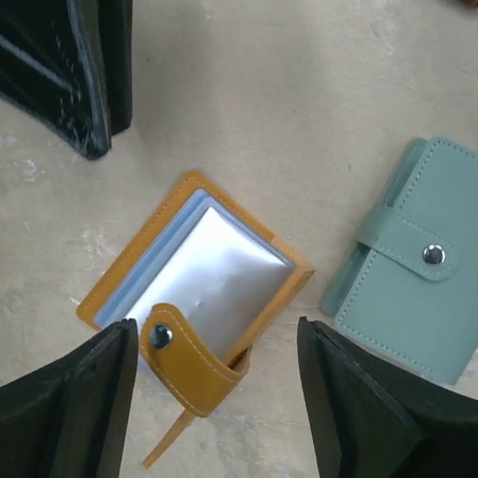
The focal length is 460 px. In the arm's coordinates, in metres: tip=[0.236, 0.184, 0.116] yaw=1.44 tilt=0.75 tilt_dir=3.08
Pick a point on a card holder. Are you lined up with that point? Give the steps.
Card holder: at (207, 276)
Going straight down, the gripper lands at: (229, 301)
Gap right in the picture ≈ -0.012 m
Gap up in the picture ≈ 0.014 m
Picture right, in the arm's axes = (cos(yaw), sin(yaw)) = (cos(1.44), sin(1.44)) = (0.130, 0.991)
Picture up, in the arm's axes = (-sin(yaw), cos(yaw)) = (-0.991, 0.130)
Move = gap right × picture right + gap up × picture up = -0.012 × (0.130, 0.991) + 0.014 × (-0.991, 0.130) = (-0.015, -0.010) m
Target = tip + move = (0.236, 0.184) + (-0.015, -0.010) = (0.221, 0.174) m
Distance to move = √((-0.015)² + (-0.010)²) = 0.018 m
Lined up (within 0.02 m)? 0.018 < 0.02, so yes
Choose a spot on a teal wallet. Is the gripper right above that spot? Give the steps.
Teal wallet: at (451, 230)
Going straight down, the gripper lands at: (229, 301)
Gap right in the picture ≈ 0.106 m
Gap up in the picture ≈ 0.036 m
Picture right, in the arm's axes = (cos(yaw), sin(yaw)) = (cos(1.44), sin(1.44)) = (0.130, 0.991)
Picture up, in the arm's axes = (-sin(yaw), cos(yaw)) = (-0.991, 0.130)
Move = gap right × picture right + gap up × picture up = 0.106 × (0.130, 0.991) + 0.036 × (-0.991, 0.130) = (-0.022, 0.110) m
Target = tip + move = (0.236, 0.184) + (-0.022, 0.110) = (0.214, 0.294) m
Distance to move = √((-0.022)² + 0.110²) = 0.112 m
Lined up (within 0.02 m)? 0.112 ≥ 0.02, so no
